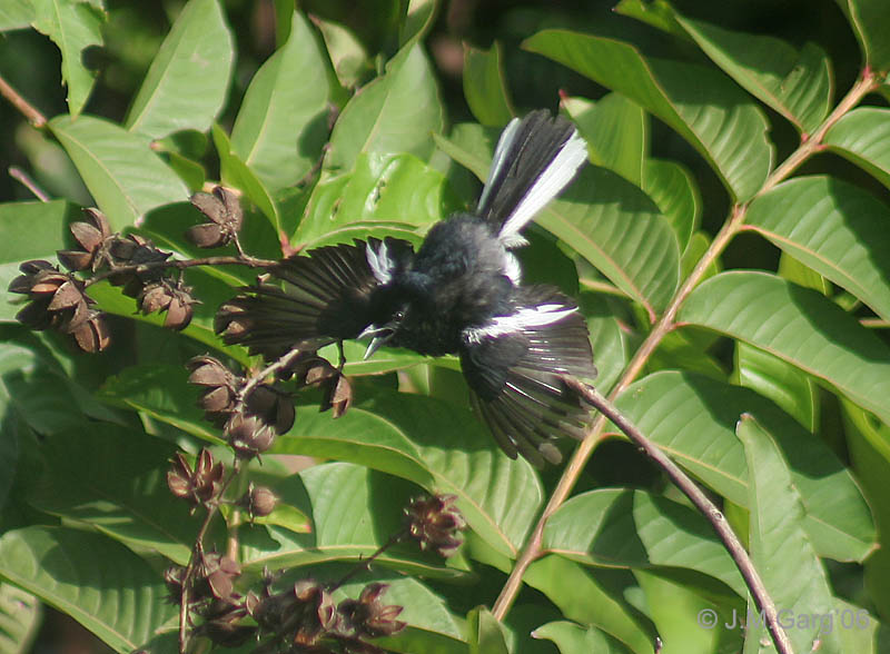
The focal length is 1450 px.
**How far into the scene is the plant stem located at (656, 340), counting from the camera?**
79.2 centimetres

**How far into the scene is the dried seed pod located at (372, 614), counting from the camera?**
65.7 centimetres

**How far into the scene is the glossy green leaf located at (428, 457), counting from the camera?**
76.1 centimetres

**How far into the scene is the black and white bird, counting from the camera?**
65.1 centimetres

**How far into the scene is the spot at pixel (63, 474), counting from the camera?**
73.4 centimetres

